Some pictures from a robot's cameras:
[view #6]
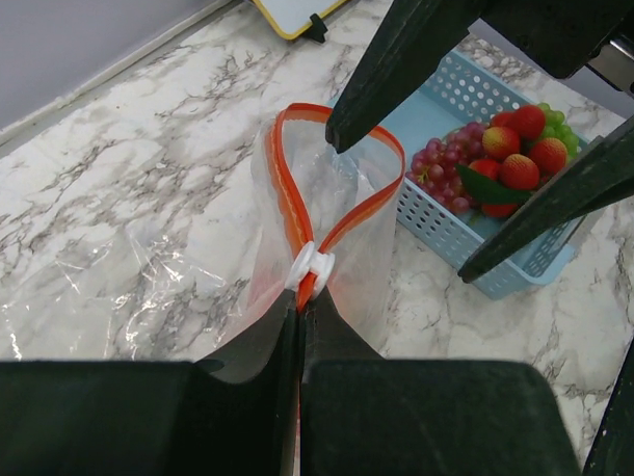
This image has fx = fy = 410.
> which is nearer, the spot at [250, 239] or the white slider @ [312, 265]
That's the white slider @ [312, 265].
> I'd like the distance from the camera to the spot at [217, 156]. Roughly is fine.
Looks like 51 centimeters.
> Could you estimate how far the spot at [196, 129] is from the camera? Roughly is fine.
I'd say 53 centimeters.
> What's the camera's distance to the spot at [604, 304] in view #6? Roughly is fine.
The spot at [604, 304] in view #6 sits about 46 centimeters away.
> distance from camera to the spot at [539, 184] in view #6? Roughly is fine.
43 centimeters.
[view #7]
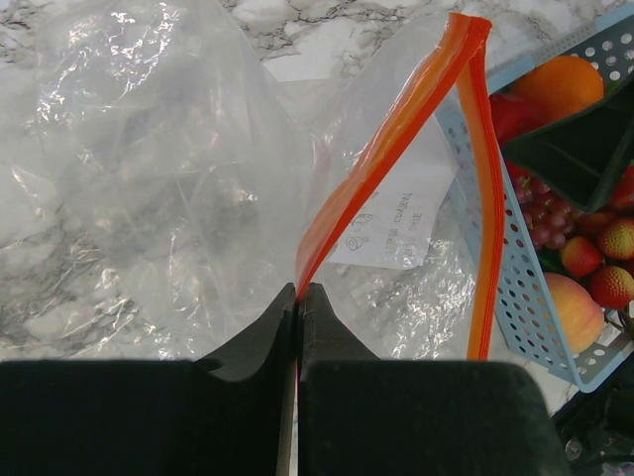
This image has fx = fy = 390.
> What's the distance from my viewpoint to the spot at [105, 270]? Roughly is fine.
I'd say 26 centimeters.
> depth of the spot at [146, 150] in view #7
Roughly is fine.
It's roughly 27 centimeters from the lens.
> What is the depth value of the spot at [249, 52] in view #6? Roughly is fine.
Its depth is about 60 centimeters.
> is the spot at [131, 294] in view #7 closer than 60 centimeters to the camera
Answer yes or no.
Yes
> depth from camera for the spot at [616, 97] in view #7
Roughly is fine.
The depth is 21 centimeters.
